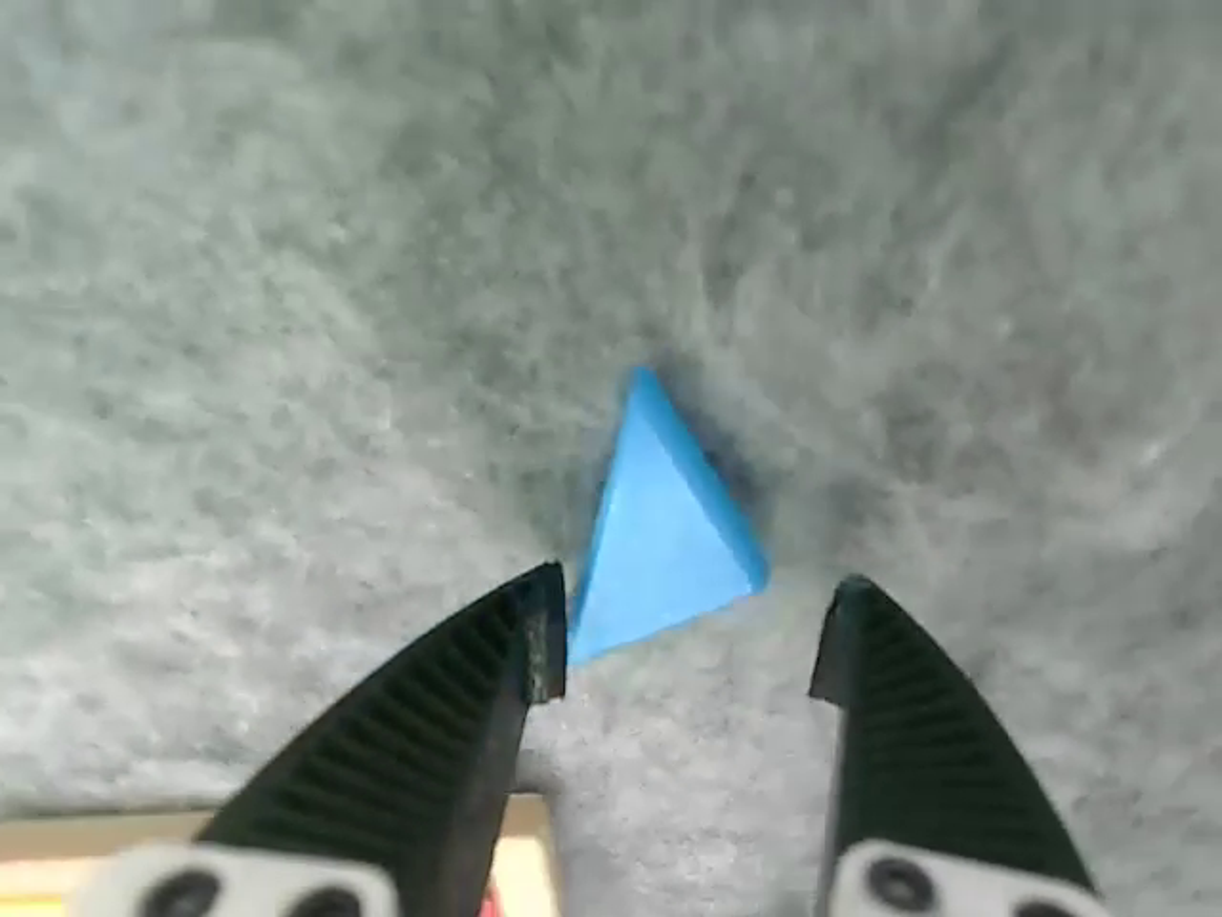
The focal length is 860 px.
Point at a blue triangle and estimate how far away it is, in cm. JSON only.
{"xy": [659, 526], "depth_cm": 11.4}
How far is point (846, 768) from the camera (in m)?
0.088
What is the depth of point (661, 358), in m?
0.109
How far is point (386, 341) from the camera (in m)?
0.109
